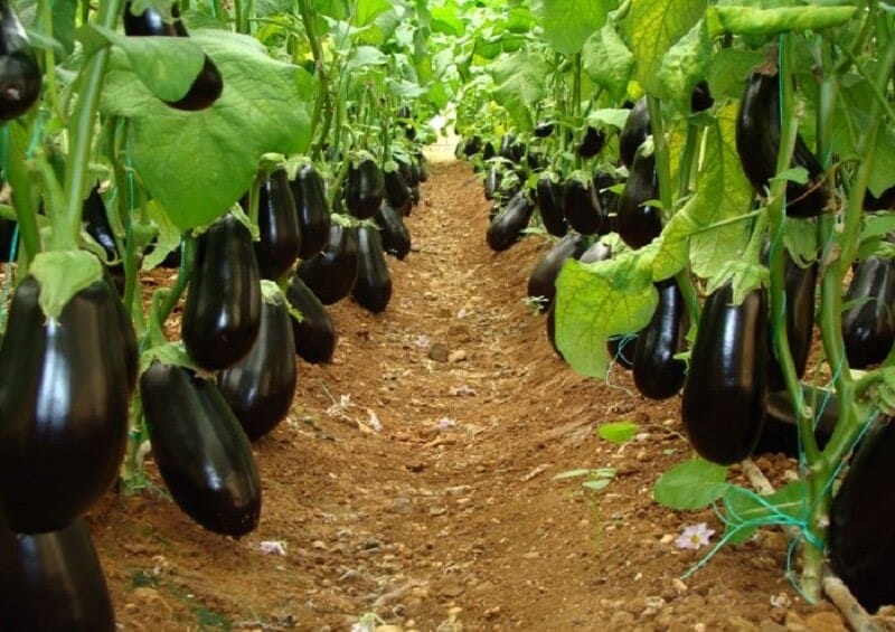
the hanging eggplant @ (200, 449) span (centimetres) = 22
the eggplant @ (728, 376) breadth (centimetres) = 8
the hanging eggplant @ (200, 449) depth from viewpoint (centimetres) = 198
